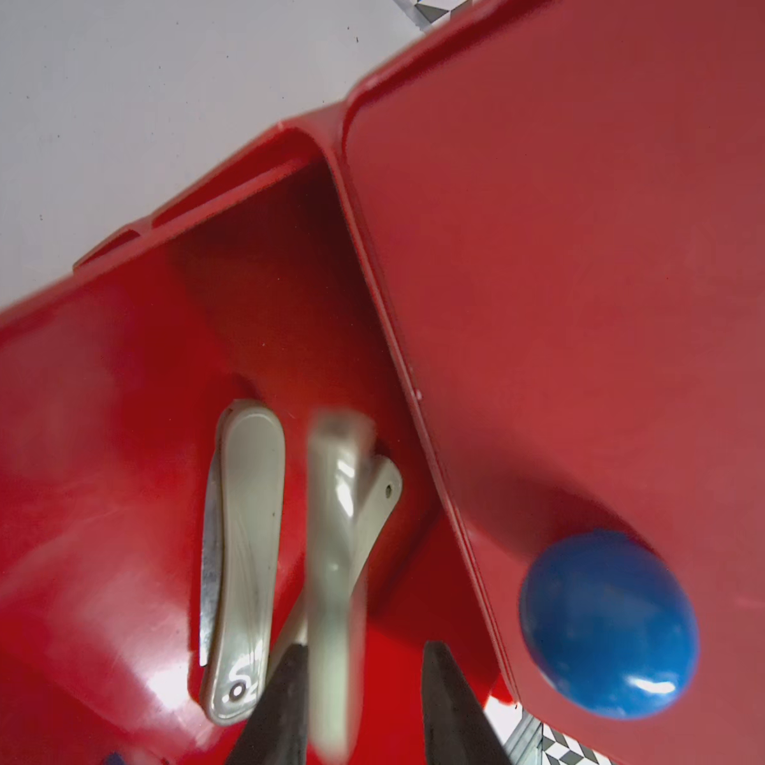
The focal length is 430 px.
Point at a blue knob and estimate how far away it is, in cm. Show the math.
Pixel: (608, 626)
Edge pixels: (541, 671), (678, 582)
Apparent size = √((678 − 541)² + (671 − 582)²) = 163 px
Physical size ≈ 3.0 cm
Distance = focal length × physical size / apparent size = 430 × 3.0 / 163 = 7.9 cm
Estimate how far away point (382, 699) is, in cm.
19.3
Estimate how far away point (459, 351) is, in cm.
8.0
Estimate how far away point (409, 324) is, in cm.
8.2
